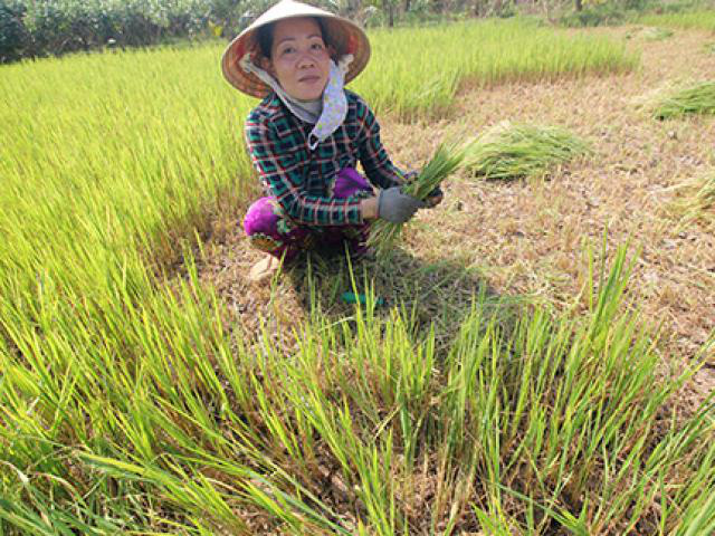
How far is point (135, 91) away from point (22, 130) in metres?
1.32

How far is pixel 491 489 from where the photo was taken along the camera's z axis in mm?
736

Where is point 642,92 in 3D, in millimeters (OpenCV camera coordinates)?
(2559, -1578, 3367)

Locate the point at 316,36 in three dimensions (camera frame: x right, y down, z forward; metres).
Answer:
(-0.13, -0.71, 1.15)

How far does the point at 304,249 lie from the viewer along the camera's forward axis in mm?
1527

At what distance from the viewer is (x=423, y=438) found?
898mm

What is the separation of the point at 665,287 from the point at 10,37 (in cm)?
1330

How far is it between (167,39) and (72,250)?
46.0 ft

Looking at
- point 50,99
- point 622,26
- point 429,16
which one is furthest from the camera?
point 429,16

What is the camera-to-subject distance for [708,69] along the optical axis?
13.2 feet

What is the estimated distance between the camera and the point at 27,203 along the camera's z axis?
1.48 metres

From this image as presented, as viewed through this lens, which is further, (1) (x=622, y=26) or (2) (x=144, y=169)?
(1) (x=622, y=26)

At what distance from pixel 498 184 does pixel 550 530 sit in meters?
1.77

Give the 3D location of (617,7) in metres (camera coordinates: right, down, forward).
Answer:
(7.73, -7.77, 11.18)

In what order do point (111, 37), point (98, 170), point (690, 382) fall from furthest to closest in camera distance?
point (111, 37)
point (98, 170)
point (690, 382)

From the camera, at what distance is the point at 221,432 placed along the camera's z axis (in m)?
0.90

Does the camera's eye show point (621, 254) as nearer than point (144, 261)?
Yes

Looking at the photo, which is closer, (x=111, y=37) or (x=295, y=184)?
(x=295, y=184)

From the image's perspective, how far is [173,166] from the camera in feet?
5.80

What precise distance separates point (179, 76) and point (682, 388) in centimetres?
488

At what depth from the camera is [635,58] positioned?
163 inches

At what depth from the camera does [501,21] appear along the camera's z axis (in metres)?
9.65

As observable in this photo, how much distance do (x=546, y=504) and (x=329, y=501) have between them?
468mm
